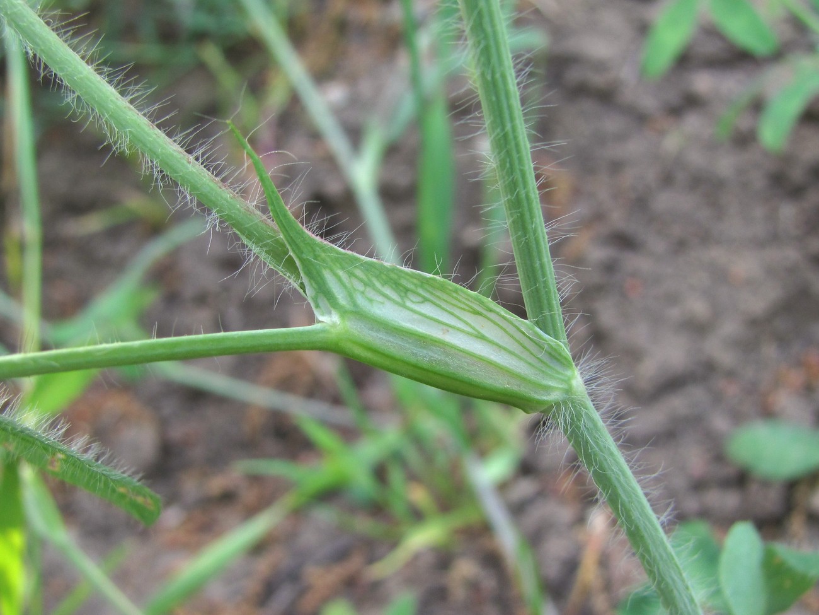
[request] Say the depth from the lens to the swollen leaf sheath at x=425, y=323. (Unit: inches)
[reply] 2.3 in
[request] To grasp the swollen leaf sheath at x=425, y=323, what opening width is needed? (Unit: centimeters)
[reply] 0.6 cm
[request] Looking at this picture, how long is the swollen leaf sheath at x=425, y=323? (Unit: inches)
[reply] 1.0 in
